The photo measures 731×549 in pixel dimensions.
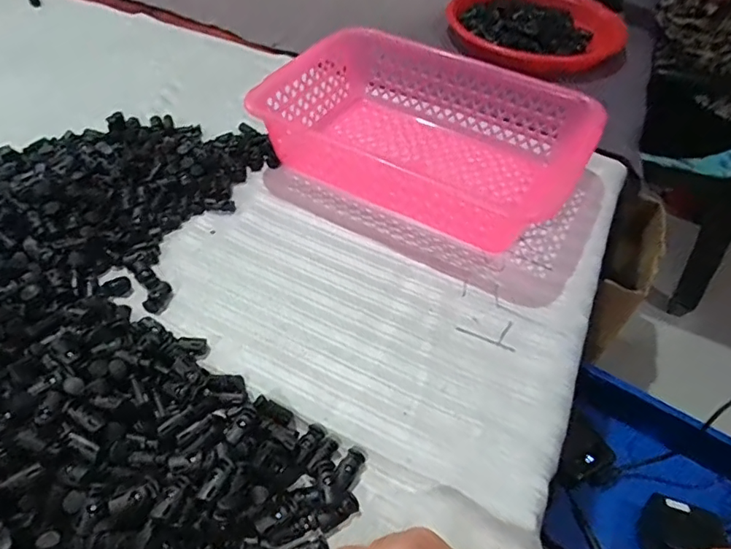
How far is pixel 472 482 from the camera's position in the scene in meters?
0.324

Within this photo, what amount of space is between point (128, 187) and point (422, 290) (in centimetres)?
27.5

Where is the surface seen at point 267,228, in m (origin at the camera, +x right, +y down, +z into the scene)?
(-0.089, -0.042, 0.465)

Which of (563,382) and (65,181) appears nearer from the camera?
(563,382)

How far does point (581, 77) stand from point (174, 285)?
481 millimetres

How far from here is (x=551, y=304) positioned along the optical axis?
0.415m

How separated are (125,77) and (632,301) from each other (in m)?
0.686

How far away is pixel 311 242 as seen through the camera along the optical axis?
45.7cm

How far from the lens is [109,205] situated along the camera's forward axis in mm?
438

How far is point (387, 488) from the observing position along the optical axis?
33.0 centimetres

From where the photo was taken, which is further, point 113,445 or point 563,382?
point 563,382

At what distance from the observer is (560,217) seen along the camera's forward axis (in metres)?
0.473

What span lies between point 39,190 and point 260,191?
0.601ft

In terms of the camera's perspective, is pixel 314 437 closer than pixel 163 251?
Yes

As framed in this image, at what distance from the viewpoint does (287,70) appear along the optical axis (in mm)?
499

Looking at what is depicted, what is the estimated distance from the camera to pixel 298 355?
38.3 cm

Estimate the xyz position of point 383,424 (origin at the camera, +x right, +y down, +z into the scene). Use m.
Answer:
(0.012, 0.102, 0.348)

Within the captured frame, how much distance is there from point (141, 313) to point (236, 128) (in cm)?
24.9

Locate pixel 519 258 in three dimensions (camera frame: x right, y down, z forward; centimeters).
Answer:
(13.5, -1.4, 44.8)

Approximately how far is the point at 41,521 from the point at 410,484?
0.691 ft

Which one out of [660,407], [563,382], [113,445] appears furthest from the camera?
[660,407]

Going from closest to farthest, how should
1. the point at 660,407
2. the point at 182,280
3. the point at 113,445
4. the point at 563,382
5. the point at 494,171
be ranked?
the point at 113,445, the point at 563,382, the point at 182,280, the point at 494,171, the point at 660,407

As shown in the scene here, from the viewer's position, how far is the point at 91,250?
411 millimetres
